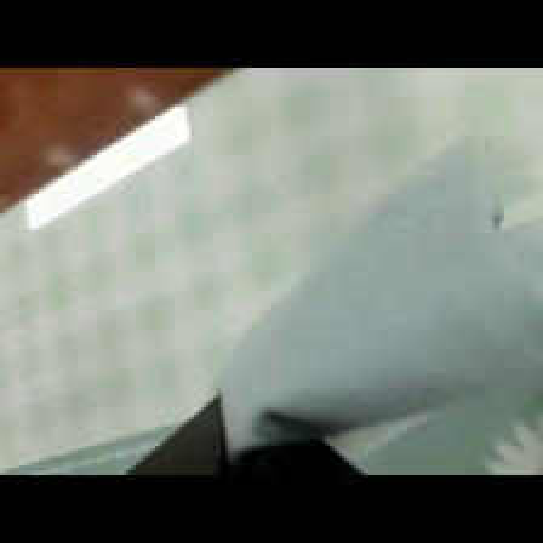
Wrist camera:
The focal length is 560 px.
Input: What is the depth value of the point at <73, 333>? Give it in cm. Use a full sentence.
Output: In camera coordinates, the point at <73, 333> has a depth of 73.7cm.
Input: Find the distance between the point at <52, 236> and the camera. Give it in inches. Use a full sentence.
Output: The camera sees the point at <52, 236> at a depth of 30.3in.
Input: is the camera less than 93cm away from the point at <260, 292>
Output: yes
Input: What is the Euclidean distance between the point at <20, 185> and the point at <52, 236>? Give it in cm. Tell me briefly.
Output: Straight-line distance, the point at <20, 185> to the point at <52, 236>: 10.0cm.
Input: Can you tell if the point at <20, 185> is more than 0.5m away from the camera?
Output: yes
